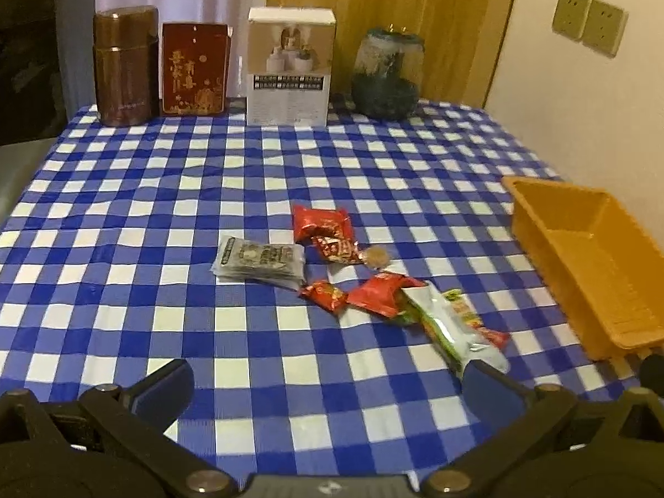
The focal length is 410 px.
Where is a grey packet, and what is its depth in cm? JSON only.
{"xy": [260, 263], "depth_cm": 38.4}
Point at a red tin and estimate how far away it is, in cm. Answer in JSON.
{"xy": [193, 67], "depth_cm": 58.9}
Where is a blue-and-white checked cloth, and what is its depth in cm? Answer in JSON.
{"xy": [119, 222], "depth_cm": 42.6}
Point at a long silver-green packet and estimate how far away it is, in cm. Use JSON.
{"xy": [456, 335], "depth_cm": 33.0}
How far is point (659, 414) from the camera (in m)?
0.066
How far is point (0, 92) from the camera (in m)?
0.636
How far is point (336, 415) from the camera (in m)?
0.296
